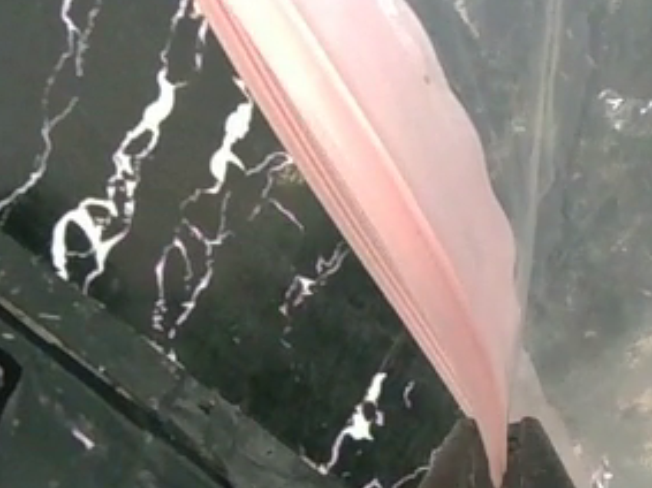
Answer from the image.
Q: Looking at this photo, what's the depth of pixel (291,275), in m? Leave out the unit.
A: 0.368
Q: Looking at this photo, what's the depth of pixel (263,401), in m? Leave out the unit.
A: 0.375
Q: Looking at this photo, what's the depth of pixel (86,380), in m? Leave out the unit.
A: 0.414
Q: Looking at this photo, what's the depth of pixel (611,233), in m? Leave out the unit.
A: 0.314
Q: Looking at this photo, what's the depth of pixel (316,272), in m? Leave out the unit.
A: 0.363
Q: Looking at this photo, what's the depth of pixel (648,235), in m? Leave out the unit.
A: 0.309
